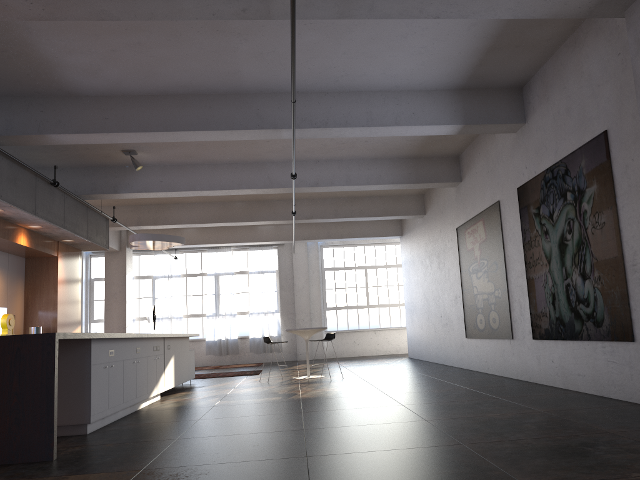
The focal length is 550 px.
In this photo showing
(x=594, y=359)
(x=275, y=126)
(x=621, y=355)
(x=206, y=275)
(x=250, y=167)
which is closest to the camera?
(x=621, y=355)

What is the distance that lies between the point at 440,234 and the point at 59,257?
24.5 feet

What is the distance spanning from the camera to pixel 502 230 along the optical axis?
8.43m

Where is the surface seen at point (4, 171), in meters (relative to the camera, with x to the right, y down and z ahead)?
(-4.33, -1.03, 7.06)

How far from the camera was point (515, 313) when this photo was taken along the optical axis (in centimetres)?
809

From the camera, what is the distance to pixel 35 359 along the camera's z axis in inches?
169

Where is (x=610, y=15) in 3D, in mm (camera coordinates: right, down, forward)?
(2368, -2093, 4906)

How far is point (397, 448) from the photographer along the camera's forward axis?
3.91m

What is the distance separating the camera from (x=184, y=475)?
347cm

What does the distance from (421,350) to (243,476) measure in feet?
36.8

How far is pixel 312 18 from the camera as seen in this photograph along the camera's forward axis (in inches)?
184

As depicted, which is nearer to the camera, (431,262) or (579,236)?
(579,236)

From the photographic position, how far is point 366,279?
18.8m

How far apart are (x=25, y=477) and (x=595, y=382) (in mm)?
5373

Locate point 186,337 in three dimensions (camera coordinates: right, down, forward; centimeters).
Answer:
(-289, 156, 1018)

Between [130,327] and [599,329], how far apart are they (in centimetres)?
1279

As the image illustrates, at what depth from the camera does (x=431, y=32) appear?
5967 mm

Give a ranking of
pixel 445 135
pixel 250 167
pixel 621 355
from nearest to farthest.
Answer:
pixel 621 355 → pixel 445 135 → pixel 250 167

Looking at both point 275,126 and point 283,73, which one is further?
point 275,126

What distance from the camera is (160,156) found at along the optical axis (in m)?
9.43

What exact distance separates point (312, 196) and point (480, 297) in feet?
16.2

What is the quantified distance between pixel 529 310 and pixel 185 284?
42.5ft

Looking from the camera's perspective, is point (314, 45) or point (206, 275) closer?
point (314, 45)
